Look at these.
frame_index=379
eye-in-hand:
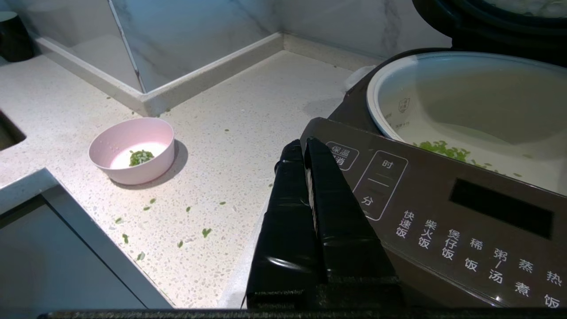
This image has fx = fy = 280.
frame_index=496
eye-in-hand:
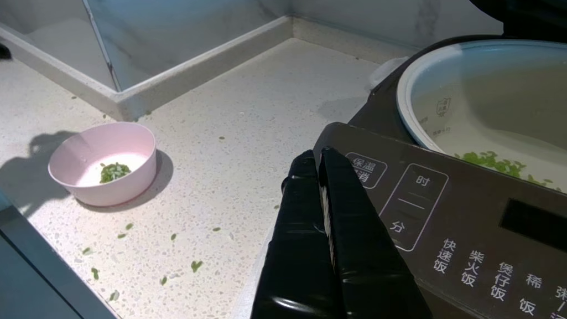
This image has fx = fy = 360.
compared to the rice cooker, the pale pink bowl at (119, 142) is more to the left in this shot.
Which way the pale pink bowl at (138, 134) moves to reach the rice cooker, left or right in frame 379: right.
